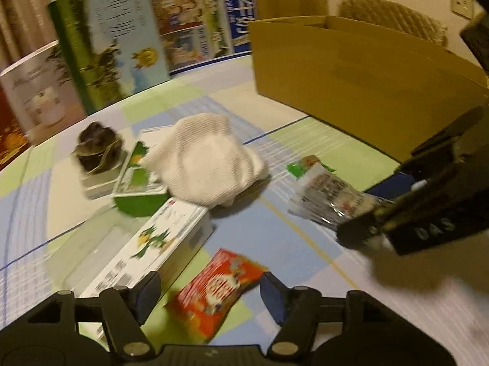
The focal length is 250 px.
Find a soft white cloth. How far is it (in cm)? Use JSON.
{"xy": [203, 164], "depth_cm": 20.3}
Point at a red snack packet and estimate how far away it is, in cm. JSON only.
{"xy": [203, 303], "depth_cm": 15.7}
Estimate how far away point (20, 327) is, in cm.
5.6
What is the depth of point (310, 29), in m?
0.219
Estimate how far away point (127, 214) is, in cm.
23.8
